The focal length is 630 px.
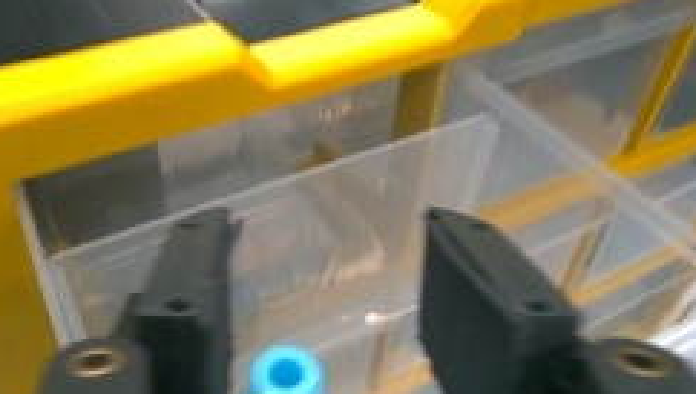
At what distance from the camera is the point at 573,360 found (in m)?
0.08

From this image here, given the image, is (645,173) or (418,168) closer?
(418,168)

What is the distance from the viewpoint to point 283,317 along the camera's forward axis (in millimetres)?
164

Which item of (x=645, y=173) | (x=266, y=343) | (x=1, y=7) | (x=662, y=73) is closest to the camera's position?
(x=1, y=7)

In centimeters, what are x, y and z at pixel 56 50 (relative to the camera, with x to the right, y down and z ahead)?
(-6.2, -3.1, 12.6)

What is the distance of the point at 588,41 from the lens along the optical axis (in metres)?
0.20

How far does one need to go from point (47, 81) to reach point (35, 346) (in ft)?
0.22

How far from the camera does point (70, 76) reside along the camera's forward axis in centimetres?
12.0

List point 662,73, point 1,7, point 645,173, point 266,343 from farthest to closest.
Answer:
point 645,173, point 662,73, point 266,343, point 1,7

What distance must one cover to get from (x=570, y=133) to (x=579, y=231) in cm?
10.9

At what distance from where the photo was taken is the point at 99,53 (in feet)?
0.42

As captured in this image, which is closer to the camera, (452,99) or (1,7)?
(1,7)

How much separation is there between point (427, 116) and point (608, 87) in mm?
95

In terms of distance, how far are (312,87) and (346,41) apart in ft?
0.05

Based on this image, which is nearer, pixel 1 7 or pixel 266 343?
pixel 1 7

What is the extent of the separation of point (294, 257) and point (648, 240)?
77 millimetres

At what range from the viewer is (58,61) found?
12.3 cm

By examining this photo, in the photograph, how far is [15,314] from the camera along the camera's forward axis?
0.445 ft

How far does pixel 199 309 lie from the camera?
7.4 cm

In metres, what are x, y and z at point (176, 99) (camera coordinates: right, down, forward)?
(-0.036, -0.021, 0.129)

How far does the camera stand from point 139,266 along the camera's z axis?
0.378 feet

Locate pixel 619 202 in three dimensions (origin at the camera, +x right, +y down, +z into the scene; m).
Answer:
(0.057, 0.001, 0.142)

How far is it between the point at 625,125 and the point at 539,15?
10.9 centimetres
